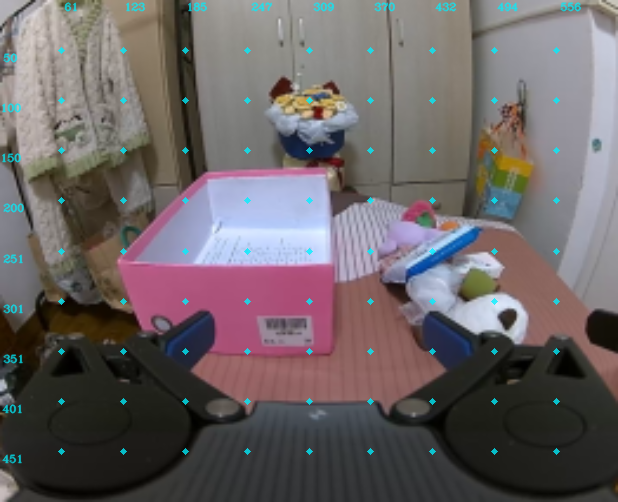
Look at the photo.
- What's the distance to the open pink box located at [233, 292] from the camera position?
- 27.5 cm
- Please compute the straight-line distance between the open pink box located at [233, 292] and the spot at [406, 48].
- 112.7 cm
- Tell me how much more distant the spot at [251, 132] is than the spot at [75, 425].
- 106.7 cm
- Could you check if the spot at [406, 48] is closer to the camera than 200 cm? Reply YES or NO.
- YES
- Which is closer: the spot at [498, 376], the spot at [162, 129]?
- The spot at [498, 376]
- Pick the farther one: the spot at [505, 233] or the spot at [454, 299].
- The spot at [505, 233]
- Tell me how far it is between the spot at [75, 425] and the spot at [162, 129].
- 137.2 cm
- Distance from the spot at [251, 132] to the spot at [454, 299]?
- 99.1 cm
